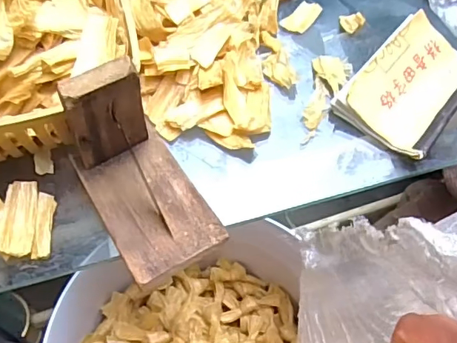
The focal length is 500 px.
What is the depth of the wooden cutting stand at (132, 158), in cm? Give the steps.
Edges: (79, 75), (186, 266)
True size ≈ 15.9 cm
Size in the image = √((186 - 79)² + (266 - 75)²) = 219 px
Distance from the camera = focal length × true size / size in the image = 500 × 15.9 / 219 = 36.3 cm
